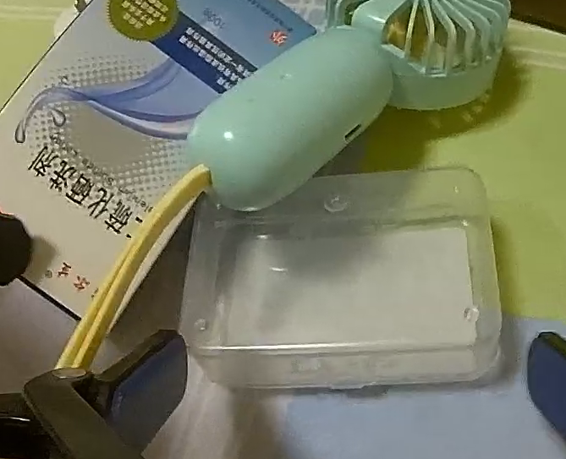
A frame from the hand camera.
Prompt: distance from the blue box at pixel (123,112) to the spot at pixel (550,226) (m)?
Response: About 0.137 meters, straight-line.

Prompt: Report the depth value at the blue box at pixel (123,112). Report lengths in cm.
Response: It's 18.0 centimeters away.

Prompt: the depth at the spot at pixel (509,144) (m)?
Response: Estimated at 0.206 meters.

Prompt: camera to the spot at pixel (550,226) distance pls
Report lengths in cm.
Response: 19.0 centimeters.

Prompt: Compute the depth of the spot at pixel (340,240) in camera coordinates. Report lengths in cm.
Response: 20.3 centimeters from the camera.

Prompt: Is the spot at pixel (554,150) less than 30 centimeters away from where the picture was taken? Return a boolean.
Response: True

